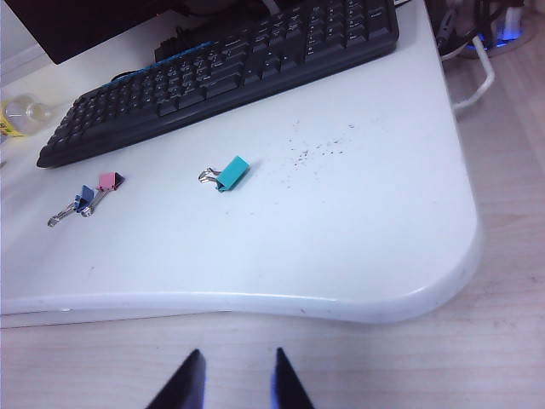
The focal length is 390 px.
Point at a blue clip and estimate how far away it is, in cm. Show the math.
Pixel: (82, 200)
Edge pixels: (74, 211), (90, 188)
Size in pixels = √((90 - 74)² + (211 - 188)²) = 28 px
Physical size ≈ 2.6 cm
Distance = focal length · physical size / size in pixels = 390 · 2.6 / 28 = 36.2 cm
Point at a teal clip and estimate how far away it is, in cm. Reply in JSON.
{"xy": [226, 179], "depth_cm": 27.8}
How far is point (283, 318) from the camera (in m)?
0.258
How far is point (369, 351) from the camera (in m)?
0.219
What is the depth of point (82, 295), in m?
0.271
